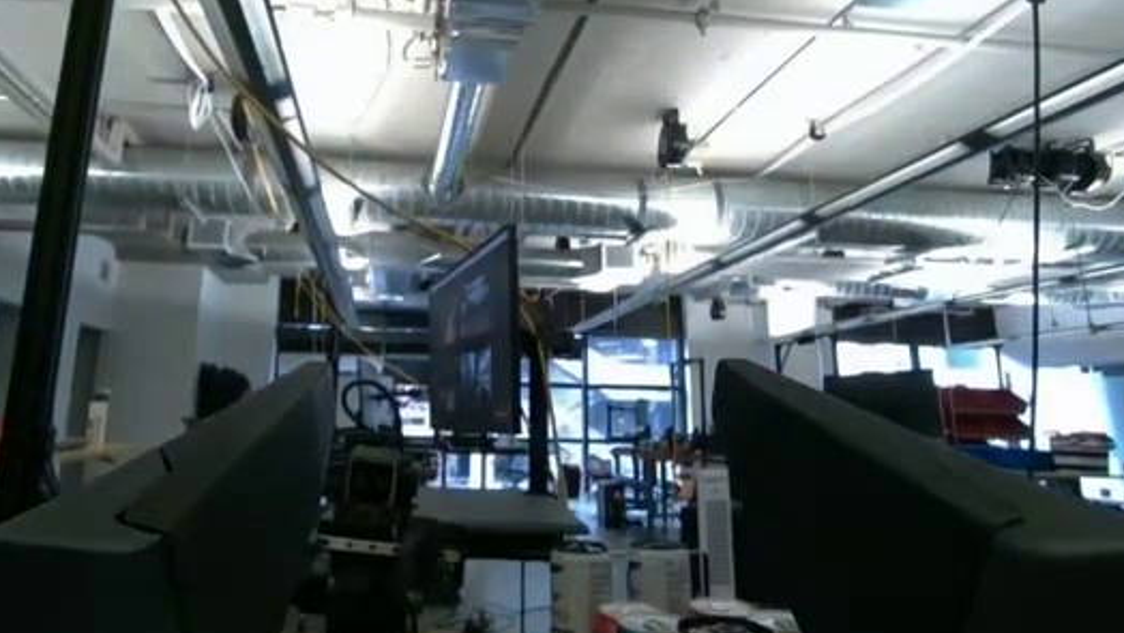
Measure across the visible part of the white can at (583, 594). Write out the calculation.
Physical size ≈ 5.4 cm
Opposite edges: (552, 594), (612, 594)
Apparent size = 612 - 552 = 60 px
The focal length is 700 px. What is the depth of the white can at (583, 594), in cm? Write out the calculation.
Depth = focal length * physical size / apparent size = 700 * 5.4 / 60 = 63.0 cm
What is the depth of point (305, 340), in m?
5.304
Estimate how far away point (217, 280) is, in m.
5.256
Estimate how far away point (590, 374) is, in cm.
519.0
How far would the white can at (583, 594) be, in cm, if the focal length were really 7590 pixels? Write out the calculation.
Depth = focal length * physical size / apparent size = 7590 * 5.4 / 60 = 683.1 cm
